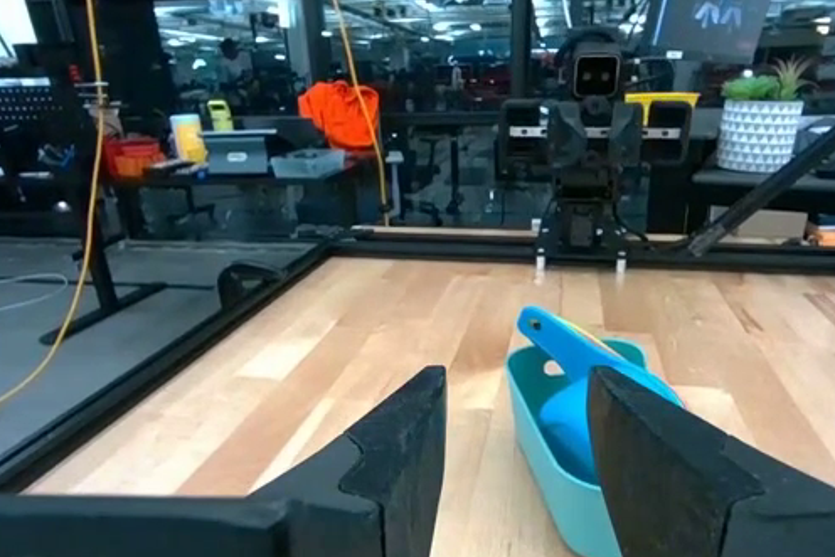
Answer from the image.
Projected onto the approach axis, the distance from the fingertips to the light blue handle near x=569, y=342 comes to 22.1 cm.
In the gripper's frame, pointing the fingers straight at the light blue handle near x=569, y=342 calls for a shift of 5.6 cm to the right and 9.4 cm down.
